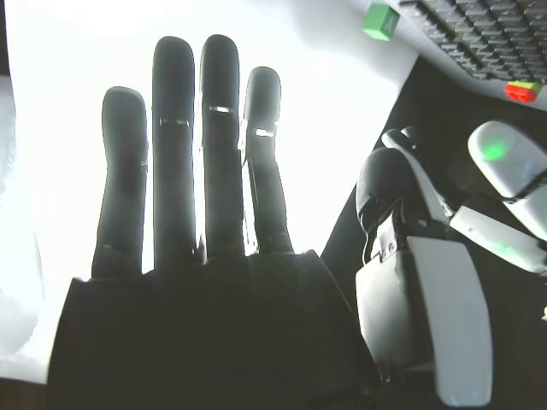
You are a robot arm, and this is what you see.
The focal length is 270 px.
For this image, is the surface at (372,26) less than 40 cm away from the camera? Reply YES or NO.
YES
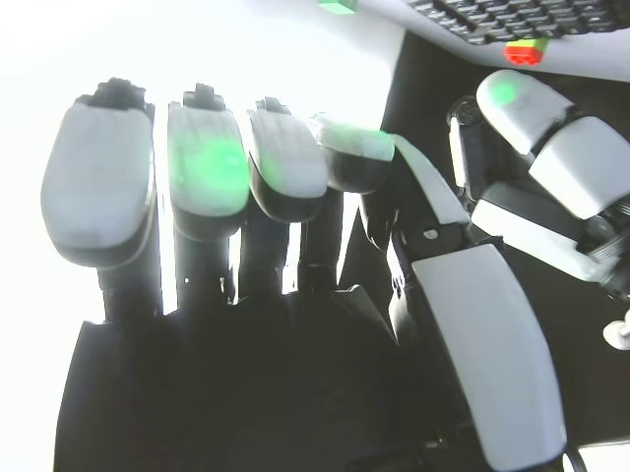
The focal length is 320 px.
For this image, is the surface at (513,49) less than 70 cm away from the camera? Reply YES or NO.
YES
